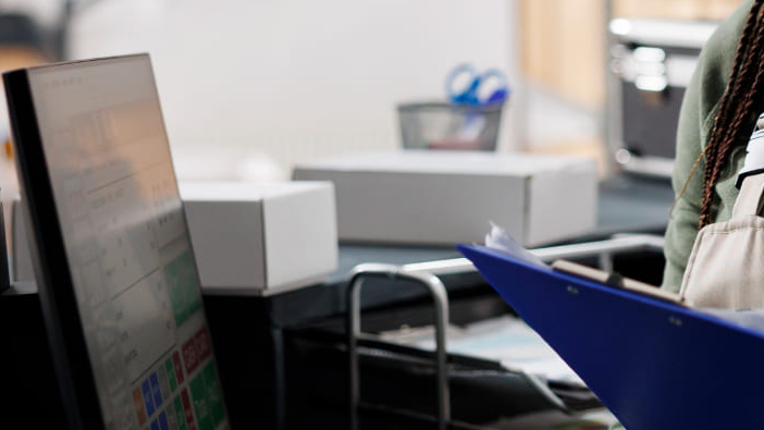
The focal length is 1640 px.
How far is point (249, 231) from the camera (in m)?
1.477
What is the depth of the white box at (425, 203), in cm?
180.9
